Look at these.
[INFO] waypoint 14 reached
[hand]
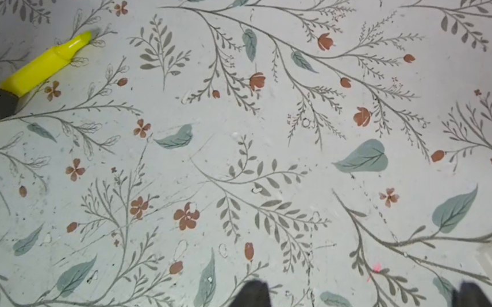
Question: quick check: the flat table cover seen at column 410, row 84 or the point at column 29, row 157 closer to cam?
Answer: The flat table cover seen at column 410, row 84.

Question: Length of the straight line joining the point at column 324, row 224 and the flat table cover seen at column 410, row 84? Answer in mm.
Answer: Approximately 99 mm.

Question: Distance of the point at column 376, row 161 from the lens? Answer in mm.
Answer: Approximately 234 mm.

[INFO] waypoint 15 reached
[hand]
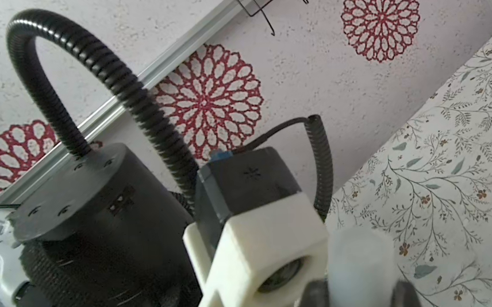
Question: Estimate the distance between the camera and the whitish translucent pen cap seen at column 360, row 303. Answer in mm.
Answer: Approximately 89 mm.

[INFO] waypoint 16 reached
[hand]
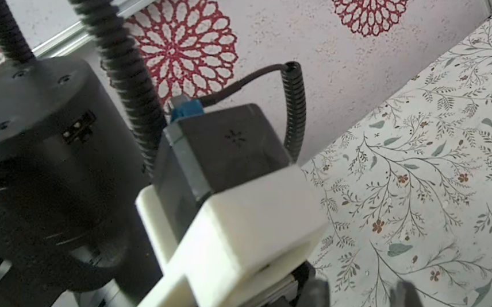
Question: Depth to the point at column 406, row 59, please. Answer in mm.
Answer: Approximately 746 mm.

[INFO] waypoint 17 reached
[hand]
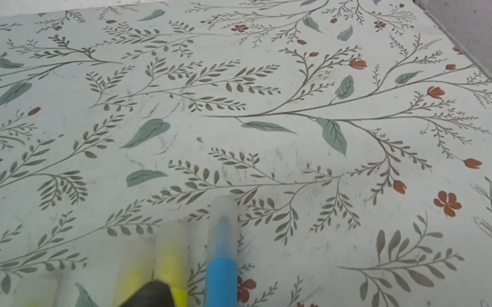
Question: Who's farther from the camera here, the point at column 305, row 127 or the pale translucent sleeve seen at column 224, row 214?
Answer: The point at column 305, row 127.

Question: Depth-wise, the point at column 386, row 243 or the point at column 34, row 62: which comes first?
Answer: The point at column 386, row 243.

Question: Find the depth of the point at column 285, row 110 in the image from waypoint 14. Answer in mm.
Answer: Approximately 263 mm.

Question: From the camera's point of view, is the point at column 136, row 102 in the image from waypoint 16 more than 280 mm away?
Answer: No.

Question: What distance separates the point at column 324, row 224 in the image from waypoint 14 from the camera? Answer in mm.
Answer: Approximately 246 mm.

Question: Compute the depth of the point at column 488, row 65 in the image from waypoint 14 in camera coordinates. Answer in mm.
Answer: Approximately 208 mm.

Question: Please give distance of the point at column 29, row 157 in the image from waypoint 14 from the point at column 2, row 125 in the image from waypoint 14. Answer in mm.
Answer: Approximately 38 mm.

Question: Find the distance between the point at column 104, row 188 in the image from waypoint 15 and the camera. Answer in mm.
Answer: Approximately 199 mm.

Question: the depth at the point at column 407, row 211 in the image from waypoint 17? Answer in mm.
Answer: Approximately 226 mm.

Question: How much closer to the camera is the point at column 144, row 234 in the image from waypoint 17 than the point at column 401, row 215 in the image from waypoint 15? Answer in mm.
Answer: 312 mm.

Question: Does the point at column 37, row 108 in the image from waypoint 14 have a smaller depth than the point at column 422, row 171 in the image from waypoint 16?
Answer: Yes.

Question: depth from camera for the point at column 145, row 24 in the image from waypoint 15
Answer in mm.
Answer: Approximately 709 mm.

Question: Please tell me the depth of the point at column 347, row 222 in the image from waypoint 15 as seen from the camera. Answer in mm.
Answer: Approximately 656 mm.

